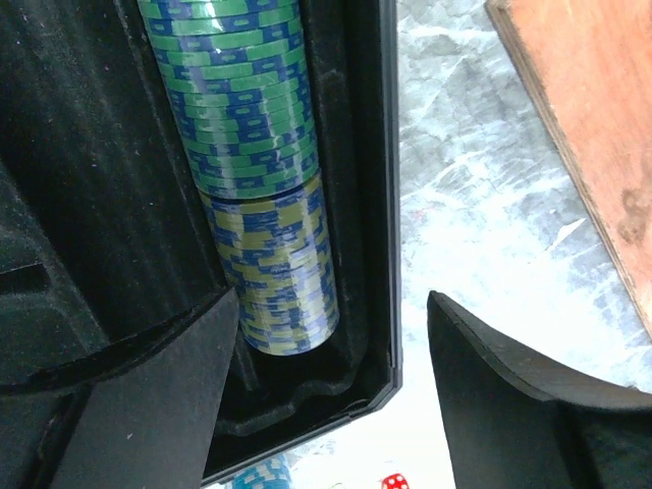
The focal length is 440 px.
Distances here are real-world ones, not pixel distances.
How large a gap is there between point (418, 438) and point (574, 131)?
0.822 ft

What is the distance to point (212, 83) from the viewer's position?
110mm

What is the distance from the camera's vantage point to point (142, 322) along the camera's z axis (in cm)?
17.2

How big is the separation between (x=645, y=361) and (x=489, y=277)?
31.2 centimetres

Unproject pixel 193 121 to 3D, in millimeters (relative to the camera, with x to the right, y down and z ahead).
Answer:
(-35, -32, 118)

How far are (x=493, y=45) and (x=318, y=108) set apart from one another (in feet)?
0.324

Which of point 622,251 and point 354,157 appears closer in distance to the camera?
point 354,157

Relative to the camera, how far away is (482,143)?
208 mm

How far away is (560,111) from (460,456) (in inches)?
6.62

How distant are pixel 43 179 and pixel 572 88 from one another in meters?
0.212

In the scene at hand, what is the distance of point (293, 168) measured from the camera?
128 mm

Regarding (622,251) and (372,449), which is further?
(372,449)

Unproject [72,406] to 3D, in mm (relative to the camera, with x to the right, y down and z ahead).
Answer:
(-35, 23, 63)

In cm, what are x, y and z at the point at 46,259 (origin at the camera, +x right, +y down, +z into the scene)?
(-8.5, 0.5, 13.7)

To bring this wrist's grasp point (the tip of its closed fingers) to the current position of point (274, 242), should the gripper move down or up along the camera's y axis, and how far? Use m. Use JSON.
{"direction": "up", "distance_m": 0.019}

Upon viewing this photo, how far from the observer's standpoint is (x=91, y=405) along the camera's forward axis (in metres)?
0.067

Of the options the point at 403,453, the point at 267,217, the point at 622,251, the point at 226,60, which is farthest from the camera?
the point at 403,453

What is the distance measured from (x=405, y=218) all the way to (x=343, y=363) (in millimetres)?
75

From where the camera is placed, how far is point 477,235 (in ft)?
0.790

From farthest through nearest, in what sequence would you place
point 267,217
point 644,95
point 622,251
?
point 622,251 → point 644,95 → point 267,217

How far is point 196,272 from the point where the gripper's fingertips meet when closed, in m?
0.052

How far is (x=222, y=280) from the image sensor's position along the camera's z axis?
161 mm

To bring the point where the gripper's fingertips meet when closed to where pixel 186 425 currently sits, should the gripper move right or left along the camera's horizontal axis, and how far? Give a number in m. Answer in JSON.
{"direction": "left", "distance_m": 0.035}

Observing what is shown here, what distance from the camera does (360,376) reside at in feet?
0.658

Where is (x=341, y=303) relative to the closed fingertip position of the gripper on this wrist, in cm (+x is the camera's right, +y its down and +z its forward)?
(0.5, 0.5, 3.0)

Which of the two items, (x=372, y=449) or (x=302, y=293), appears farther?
(x=372, y=449)

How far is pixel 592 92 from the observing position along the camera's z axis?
0.200 m
